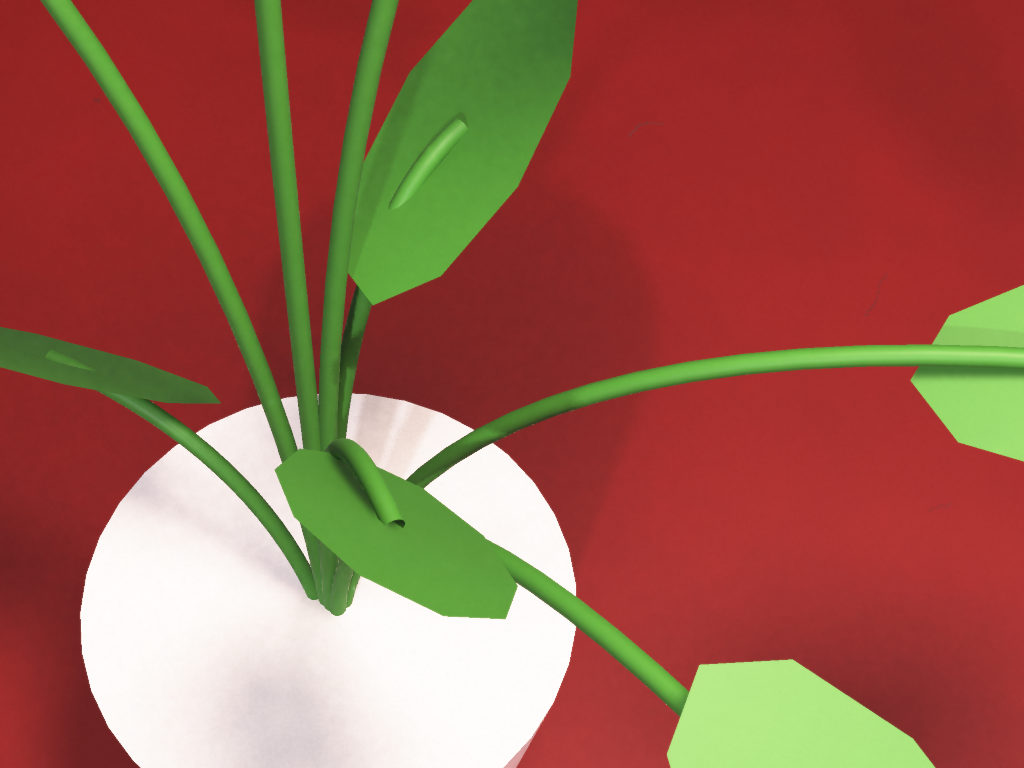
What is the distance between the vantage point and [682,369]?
0.348 meters

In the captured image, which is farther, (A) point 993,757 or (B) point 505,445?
(B) point 505,445

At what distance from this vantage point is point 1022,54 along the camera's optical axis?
69.1 centimetres

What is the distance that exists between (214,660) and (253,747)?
0.078 feet

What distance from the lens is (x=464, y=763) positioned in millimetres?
423

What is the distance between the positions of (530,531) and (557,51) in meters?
0.142

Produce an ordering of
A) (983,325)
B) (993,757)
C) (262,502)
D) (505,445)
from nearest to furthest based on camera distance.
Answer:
(983,325) → (262,502) → (993,757) → (505,445)

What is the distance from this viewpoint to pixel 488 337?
615mm

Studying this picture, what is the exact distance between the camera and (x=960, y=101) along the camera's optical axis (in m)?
0.677

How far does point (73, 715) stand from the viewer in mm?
539

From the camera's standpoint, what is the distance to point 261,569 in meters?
0.449

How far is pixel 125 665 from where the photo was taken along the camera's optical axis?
434 mm

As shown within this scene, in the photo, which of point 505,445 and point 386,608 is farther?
point 505,445

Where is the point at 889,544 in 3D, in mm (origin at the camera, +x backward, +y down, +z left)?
(-576, 49, -116)

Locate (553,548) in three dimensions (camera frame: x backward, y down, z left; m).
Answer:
(-0.454, 0.040, -0.010)

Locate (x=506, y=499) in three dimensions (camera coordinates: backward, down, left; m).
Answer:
(-0.461, 0.028, 0.001)

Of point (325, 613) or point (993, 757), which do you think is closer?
point (325, 613)

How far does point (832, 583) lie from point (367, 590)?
180 millimetres

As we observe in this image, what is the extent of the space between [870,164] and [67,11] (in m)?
0.415

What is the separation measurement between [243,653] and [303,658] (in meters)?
0.014

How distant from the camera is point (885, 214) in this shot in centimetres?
64.8

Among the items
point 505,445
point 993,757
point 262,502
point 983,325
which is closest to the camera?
point 983,325

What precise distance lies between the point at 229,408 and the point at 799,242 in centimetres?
20.0
